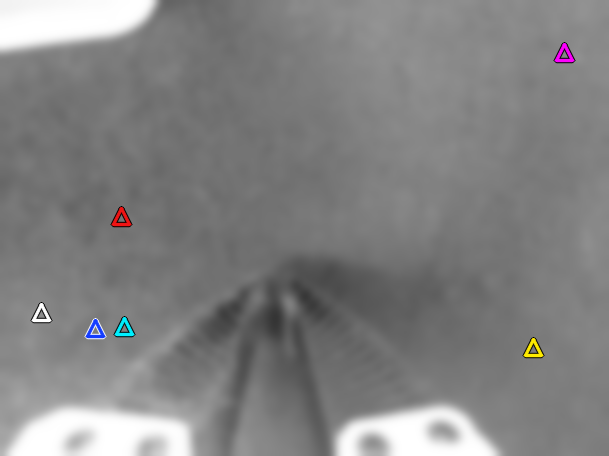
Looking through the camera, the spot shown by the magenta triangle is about six inches away.
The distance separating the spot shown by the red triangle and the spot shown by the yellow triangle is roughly five inches.
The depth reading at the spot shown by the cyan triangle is five inches.
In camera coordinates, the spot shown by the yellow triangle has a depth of six inches.
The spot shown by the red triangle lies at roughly five inches from the camera.
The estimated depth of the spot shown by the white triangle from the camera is five inches.
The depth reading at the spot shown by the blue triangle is five inches.
